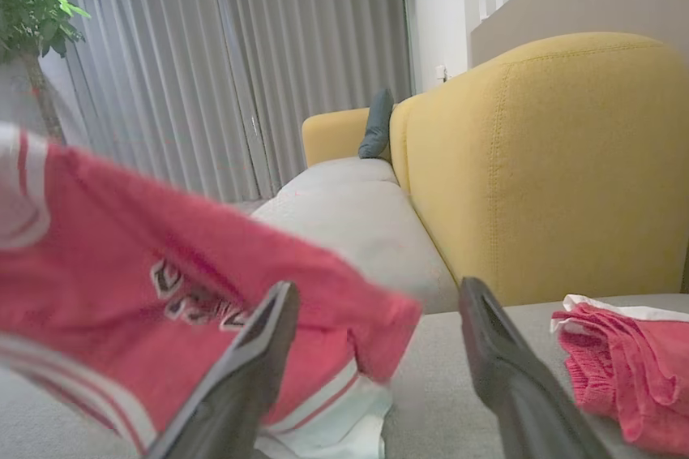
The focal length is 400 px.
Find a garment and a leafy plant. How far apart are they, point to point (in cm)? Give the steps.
Garment: at (121, 293), depth ~ 26.1 cm
Leafy plant: at (15, 1), depth ~ 259.6 cm
Offset in the image plane ~ 292.3 cm
Depth offset = 259.6 - 26.1 = 233.5 cm
Distance = sqrt(offset in the image plane**2 + depth offset**2) = sqrt(292.3**2 + 233.5**2) = 374.1 cm
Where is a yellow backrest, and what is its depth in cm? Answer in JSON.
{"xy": [559, 164], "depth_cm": 51.7}
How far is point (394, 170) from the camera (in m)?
2.151
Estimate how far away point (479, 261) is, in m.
0.613
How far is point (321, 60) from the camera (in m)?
3.487
